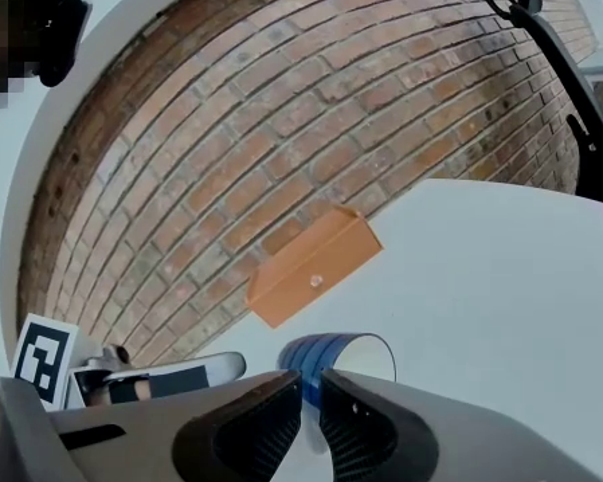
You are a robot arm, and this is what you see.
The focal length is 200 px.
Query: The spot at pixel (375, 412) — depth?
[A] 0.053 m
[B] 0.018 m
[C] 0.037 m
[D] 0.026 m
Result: A
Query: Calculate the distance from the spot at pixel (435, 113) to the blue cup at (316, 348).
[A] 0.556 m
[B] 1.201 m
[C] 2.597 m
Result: A
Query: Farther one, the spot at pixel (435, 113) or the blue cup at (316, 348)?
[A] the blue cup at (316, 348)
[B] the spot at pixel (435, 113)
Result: B
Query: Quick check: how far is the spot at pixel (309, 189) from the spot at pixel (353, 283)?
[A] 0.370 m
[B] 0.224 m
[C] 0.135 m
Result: B
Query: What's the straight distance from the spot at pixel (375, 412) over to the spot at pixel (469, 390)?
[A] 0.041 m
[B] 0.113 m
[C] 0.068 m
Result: B
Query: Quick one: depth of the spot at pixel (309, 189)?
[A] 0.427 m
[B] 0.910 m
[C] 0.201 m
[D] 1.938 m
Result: A
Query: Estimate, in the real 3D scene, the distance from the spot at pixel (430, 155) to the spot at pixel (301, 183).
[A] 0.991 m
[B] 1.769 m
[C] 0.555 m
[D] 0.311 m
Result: D
